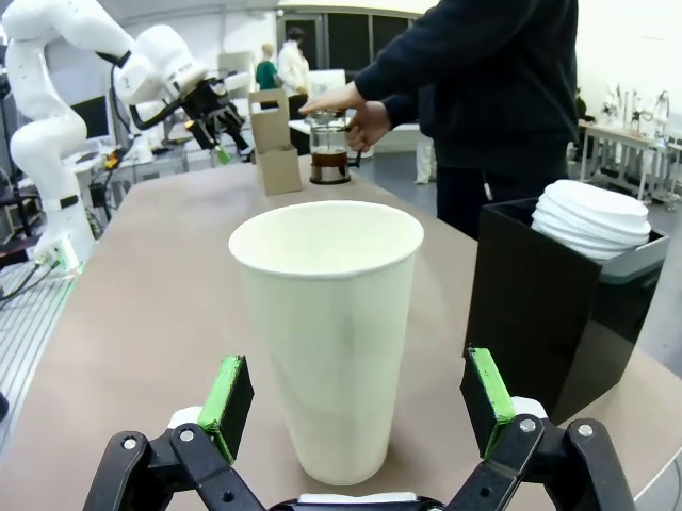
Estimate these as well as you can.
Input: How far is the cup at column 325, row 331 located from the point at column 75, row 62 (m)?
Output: 7.14
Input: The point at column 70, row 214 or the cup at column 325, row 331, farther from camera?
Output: point at column 70, row 214
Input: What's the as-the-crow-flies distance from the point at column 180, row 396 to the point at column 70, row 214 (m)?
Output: 0.79
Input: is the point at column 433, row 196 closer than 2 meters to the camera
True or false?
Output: false
